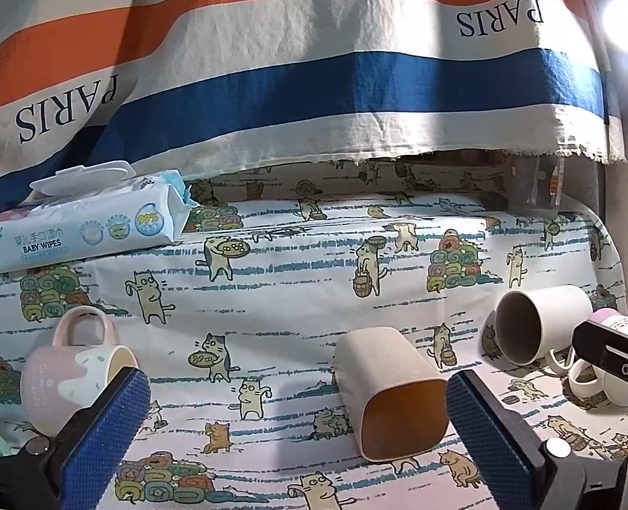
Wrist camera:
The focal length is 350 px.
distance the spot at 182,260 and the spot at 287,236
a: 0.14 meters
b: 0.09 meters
b: 0.09 meters
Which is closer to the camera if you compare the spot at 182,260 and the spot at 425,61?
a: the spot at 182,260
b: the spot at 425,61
a: the spot at 182,260
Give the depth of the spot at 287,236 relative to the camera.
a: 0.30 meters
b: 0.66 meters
a: 0.30 meters
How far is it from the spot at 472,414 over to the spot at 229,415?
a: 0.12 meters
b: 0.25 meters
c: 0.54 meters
b: 0.25 meters
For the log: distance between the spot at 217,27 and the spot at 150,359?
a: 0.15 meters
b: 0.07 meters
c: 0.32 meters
c: 0.32 meters
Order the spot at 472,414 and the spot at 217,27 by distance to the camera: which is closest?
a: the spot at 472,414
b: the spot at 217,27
a: the spot at 472,414
